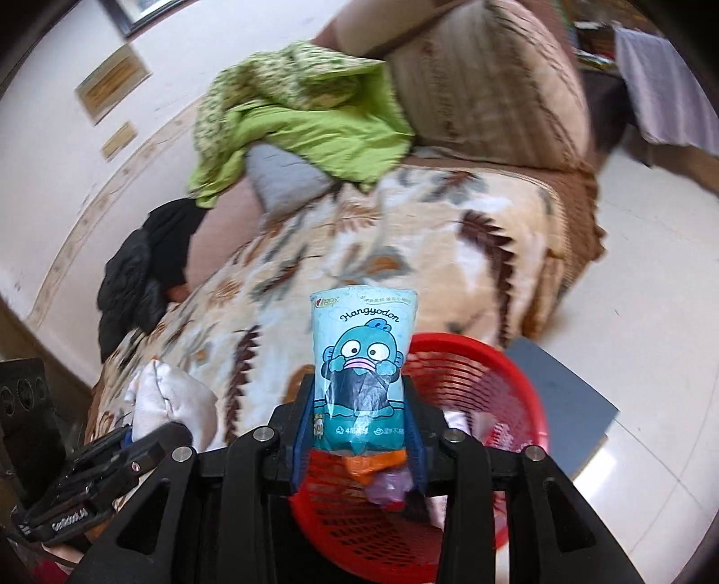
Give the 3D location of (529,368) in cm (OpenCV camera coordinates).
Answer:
(24.1, 8.0, 32.0)

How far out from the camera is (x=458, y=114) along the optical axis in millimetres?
414

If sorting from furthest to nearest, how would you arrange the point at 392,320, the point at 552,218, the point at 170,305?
the point at 170,305, the point at 552,218, the point at 392,320

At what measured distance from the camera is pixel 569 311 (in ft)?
1.64

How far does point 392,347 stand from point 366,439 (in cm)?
3.8

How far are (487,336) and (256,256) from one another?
55.5 centimetres

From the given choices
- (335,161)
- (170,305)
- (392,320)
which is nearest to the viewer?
(392,320)

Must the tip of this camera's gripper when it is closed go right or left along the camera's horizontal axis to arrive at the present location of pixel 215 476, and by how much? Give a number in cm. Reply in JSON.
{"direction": "left", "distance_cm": 4.3}

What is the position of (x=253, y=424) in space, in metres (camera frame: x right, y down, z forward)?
(-0.118, 0.133, 0.287)

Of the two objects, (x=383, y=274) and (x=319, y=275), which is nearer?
(x=383, y=274)

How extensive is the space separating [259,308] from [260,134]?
0.59m

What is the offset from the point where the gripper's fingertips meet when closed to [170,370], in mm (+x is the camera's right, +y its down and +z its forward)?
(-108, -2, 3)

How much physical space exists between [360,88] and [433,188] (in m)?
0.48

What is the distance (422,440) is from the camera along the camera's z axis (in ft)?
0.25

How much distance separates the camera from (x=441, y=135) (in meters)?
0.51

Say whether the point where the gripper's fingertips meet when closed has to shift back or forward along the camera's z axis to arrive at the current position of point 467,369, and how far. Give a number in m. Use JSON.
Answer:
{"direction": "forward", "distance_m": 0.100}

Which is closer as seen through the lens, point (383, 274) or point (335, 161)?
point (383, 274)

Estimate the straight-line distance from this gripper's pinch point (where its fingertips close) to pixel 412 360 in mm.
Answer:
138

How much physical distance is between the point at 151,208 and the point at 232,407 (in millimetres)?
1041

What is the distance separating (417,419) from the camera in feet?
0.28

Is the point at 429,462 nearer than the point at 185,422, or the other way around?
the point at 429,462

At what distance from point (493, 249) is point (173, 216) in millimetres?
1017

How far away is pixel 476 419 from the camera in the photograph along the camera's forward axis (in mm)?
235

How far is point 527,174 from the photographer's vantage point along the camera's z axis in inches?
13.21

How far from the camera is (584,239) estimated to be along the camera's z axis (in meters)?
0.34

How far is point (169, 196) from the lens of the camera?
0.88 meters

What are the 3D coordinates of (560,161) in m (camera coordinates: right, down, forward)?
(0.322, -0.233, 0.294)
